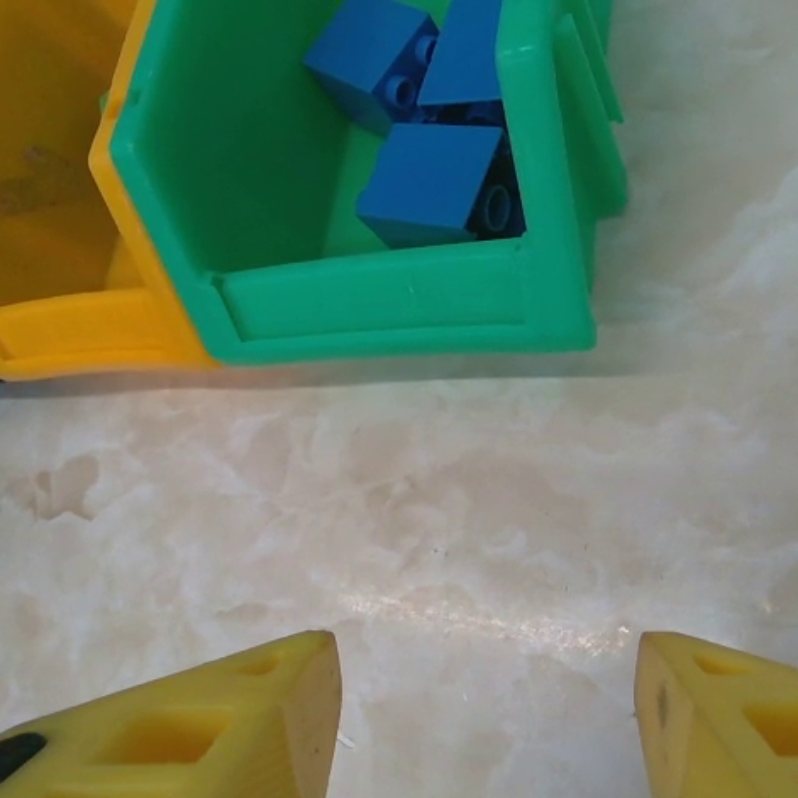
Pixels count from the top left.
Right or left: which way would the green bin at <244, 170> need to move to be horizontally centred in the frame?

right

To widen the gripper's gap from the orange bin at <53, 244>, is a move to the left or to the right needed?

right

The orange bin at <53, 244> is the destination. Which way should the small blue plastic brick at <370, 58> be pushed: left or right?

left

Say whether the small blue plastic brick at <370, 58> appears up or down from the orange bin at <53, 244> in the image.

up

